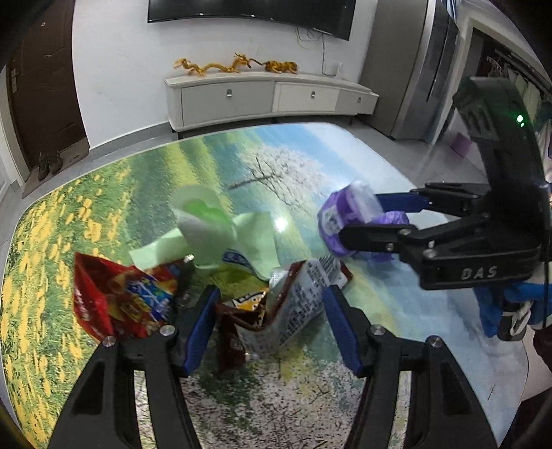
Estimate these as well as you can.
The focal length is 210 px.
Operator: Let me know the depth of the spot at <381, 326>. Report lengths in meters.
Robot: 0.073
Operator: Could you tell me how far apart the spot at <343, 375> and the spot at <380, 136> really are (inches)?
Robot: 83.1
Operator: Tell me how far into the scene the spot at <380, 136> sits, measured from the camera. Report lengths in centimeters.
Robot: 168.3
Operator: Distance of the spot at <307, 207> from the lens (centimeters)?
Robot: 19.6
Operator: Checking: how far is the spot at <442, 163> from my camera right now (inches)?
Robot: 66.6
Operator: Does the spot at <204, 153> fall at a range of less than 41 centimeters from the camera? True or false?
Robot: True
